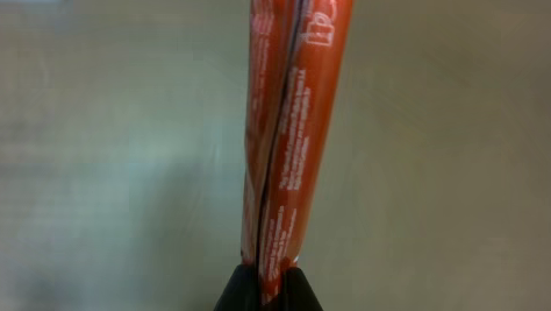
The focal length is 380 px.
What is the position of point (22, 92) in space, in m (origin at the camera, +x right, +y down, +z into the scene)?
(-0.186, -0.046, 0.273)

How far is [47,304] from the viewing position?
26.5 cm

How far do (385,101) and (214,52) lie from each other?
0.521ft

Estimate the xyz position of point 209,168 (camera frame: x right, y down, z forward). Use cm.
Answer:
(-5.2, 1.0, 30.1)

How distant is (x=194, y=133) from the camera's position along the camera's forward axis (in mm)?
300

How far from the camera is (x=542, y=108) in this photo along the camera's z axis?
0.388m

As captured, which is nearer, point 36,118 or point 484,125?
point 36,118

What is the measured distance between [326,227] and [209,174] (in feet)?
0.352

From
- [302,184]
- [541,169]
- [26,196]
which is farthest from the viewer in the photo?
[541,169]

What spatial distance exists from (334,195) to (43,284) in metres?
0.229

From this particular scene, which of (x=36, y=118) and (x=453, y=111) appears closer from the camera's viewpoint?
(x=36, y=118)

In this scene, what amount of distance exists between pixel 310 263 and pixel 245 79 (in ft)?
0.531

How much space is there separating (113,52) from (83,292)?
0.591ft

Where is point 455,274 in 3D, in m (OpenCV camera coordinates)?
(0.164, 0.108, 0.346)

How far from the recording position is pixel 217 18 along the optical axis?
31.4cm

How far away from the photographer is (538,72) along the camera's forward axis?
15.39 inches

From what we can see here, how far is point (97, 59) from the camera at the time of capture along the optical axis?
0.288 m

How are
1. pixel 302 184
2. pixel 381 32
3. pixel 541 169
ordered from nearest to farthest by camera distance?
1. pixel 302 184
2. pixel 381 32
3. pixel 541 169

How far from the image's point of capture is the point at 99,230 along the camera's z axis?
0.910ft

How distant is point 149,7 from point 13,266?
216 millimetres

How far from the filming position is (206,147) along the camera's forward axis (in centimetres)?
30.2

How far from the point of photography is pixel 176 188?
294 mm

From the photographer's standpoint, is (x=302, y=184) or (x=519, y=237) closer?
(x=302, y=184)
